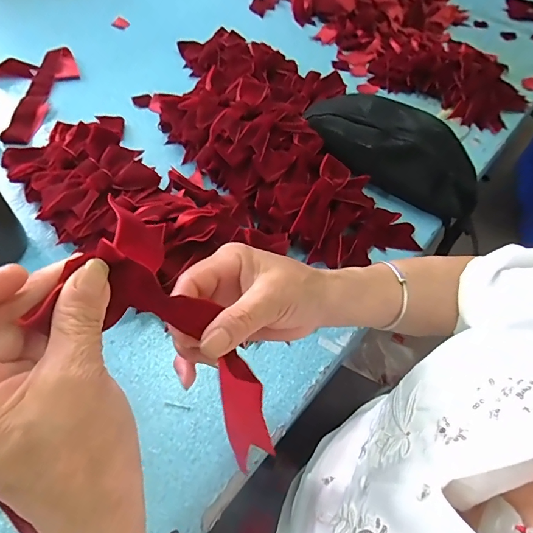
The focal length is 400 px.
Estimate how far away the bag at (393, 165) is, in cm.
59.2
